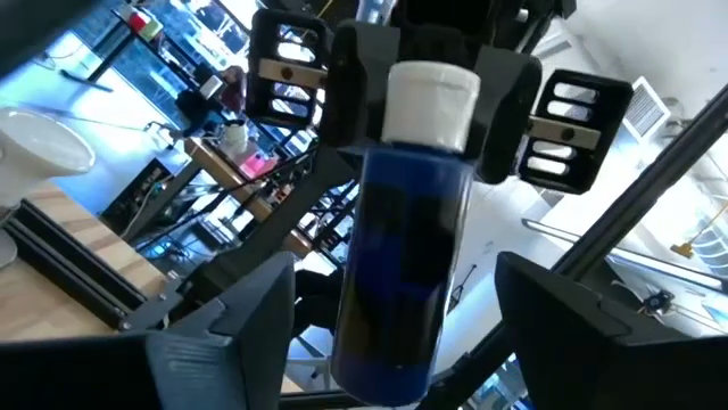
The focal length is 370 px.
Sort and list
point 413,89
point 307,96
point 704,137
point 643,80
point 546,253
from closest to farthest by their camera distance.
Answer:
point 413,89 < point 307,96 < point 704,137 < point 643,80 < point 546,253

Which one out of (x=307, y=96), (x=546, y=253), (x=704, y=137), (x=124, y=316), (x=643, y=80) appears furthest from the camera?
(x=546, y=253)

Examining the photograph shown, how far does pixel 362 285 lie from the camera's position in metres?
0.111

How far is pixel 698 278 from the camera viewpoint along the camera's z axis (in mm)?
2492

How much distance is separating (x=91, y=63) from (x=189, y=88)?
39.75 inches

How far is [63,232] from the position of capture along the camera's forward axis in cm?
52.7

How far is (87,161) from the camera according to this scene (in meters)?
0.419

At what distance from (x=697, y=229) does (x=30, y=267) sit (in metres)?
3.744

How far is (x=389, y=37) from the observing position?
6.28 inches

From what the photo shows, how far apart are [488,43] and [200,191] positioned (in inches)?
103.06

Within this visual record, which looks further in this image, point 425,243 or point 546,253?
point 546,253

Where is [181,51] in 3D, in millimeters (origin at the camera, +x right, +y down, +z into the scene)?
(-1787, -1512, 3531)

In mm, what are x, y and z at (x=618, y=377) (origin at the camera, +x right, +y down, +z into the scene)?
(46, 31, 66)

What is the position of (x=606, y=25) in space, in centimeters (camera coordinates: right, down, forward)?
(160.0, -121.5, 242.3)

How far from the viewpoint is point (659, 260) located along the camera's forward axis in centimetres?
281.9

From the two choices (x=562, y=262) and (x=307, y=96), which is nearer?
(x=307, y=96)

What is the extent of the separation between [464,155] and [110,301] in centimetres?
55.7

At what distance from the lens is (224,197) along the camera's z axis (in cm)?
283.8

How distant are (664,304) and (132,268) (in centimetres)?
582.4

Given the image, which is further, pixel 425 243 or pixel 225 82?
pixel 225 82

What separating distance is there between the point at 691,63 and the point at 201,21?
3887mm

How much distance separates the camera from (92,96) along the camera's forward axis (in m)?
3.452

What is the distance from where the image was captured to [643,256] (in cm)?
295.9
